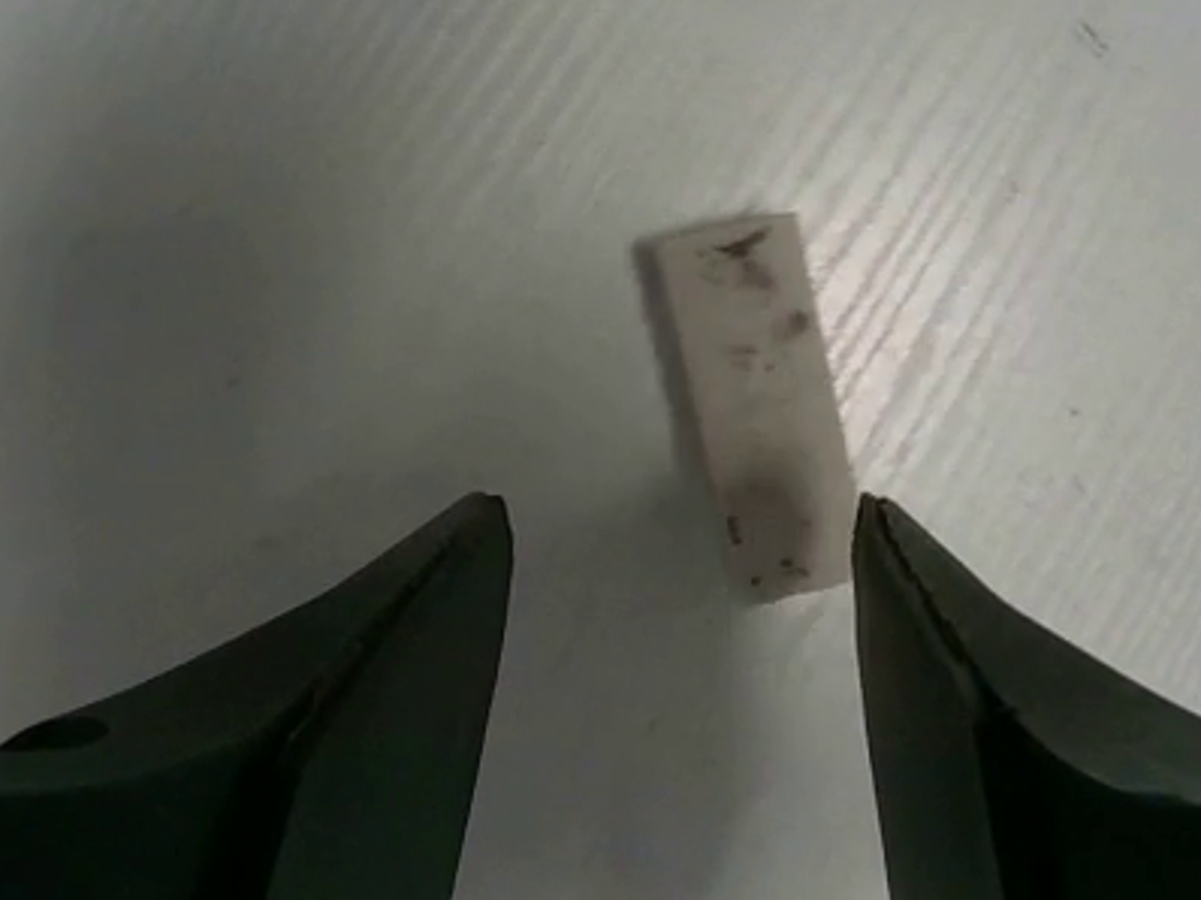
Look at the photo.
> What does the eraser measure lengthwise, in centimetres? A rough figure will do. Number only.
5
